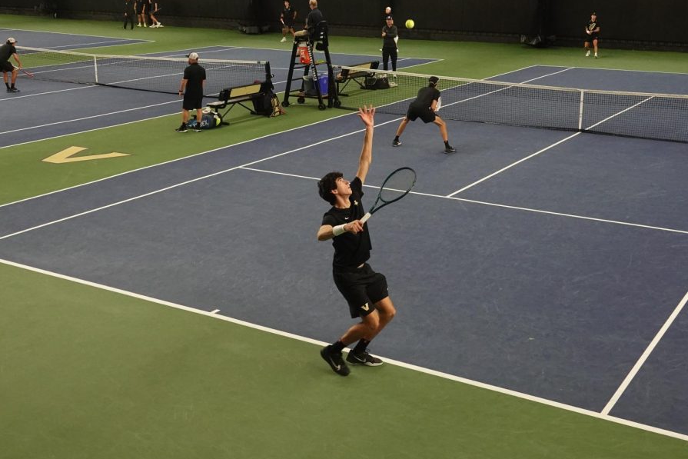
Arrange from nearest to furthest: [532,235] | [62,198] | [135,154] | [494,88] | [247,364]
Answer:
1. [247,364]
2. [532,235]
3. [62,198]
4. [135,154]
5. [494,88]

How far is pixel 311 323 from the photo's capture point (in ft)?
30.3

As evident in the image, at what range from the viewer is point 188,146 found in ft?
58.4

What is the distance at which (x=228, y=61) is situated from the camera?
21459 millimetres

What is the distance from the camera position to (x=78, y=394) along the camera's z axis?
25.5ft

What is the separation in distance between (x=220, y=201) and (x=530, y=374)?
7.17 meters

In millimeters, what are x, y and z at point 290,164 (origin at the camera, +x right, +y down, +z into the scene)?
(-1043, -1269, 16139)

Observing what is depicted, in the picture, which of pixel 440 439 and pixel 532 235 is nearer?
pixel 440 439

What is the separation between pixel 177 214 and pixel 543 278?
583 cm

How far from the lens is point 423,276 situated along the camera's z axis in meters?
10.4

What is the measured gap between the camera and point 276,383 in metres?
7.93

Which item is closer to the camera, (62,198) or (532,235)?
(532,235)

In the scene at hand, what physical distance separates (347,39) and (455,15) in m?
5.15

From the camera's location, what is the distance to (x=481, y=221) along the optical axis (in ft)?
41.2

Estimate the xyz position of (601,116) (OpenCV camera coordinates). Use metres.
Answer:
(6.39, -2.80, 20.43)

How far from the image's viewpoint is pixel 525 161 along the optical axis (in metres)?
16.1

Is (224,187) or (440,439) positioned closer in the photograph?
(440,439)

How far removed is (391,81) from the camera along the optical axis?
83.5 ft

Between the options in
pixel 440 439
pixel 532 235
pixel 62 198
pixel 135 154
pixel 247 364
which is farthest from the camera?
pixel 135 154

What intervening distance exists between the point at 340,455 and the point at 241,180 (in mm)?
8949

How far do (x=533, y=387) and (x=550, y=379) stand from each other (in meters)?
0.26

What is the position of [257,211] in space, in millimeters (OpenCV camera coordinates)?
(-1361, -294, 13195)

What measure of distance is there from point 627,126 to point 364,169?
43.0 ft
